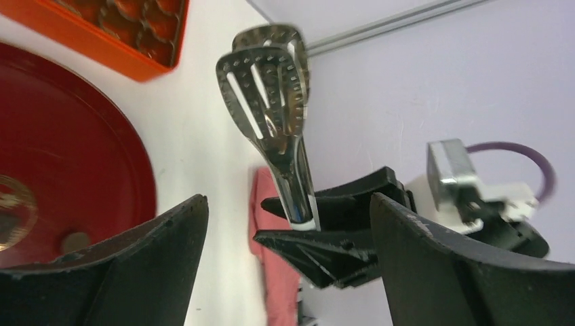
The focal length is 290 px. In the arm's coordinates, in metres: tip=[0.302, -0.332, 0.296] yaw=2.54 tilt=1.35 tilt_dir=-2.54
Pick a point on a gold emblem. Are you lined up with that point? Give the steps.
Gold emblem: at (18, 210)
Spot straight below the gripper: (51, 222)
Offset right in the picture ≈ -0.027 m
Offset up in the picture ≈ 0.009 m
Picture right, in the arm's axes = (cos(yaw), sin(yaw)) = (cos(2.54), sin(2.54)) = (-0.824, 0.566)
Picture up, in the arm's axes = (-sin(yaw), cos(yaw)) = (-0.566, -0.824)
Move = offset right × picture right + offset up × picture up = -0.027 × (-0.824, 0.566) + 0.009 × (-0.566, -0.824) = (0.017, -0.023) m
Goal = tip + move = (0.302, -0.332) + (0.017, -0.023) = (0.319, -0.355) m
Length of the move = √(0.017² + (-0.023)²) = 0.029 m
Lined up (within 0.02 m)? 0.029 ≥ 0.02, so no
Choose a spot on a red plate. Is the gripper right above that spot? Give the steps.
Red plate: at (78, 186)
Spot straight below the gripper: (51, 222)
Offset right in the picture ≈ 0.019 m
Offset up in the picture ≈ 0.038 m
Picture right, in the arm's axes = (cos(yaw), sin(yaw)) = (cos(2.54), sin(2.54)) = (-0.824, 0.566)
Picture up, in the arm's axes = (-sin(yaw), cos(yaw)) = (-0.566, -0.824)
Move = offset right × picture right + offset up × picture up = 0.019 × (-0.824, 0.566) + 0.038 × (-0.566, -0.824) = (-0.037, -0.021) m
Goal = tip + move = (0.302, -0.332) + (-0.037, -0.021) = (0.265, -0.353) m
Length of the move = √((-0.037)² + (-0.021)²) = 0.043 m
Lined up (within 0.02 m)? 0.043 ≥ 0.02, so no
